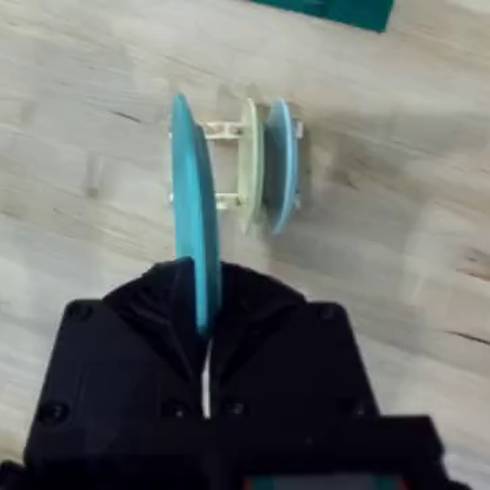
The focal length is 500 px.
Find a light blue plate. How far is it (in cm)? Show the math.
Position in the image: (281, 131)
Opposite edges: (279, 232), (282, 101)
Apparent size = √((282 - 279)² + (232 - 101)²) = 131 px
True size ≈ 10.3 cm
Distance = focal length · true size / apparent size = 500 · 10.3 / 131 = 39.3 cm
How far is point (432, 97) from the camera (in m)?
0.457
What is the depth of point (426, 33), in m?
0.449
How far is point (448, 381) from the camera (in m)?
0.496
